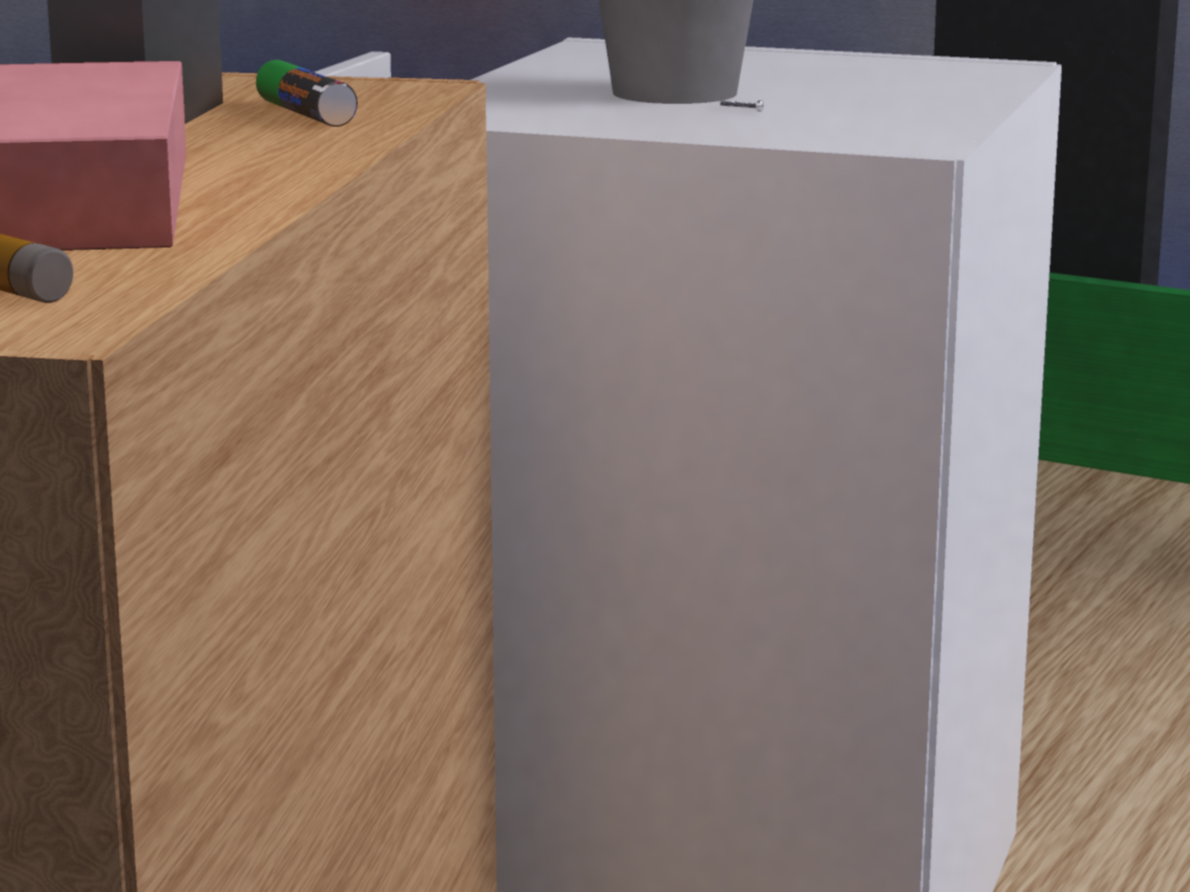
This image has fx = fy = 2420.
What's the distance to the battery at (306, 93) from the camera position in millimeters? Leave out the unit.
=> 978
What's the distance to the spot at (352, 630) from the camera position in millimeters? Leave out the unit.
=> 913
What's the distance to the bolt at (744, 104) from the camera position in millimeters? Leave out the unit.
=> 1195
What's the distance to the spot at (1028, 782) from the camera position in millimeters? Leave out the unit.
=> 1544
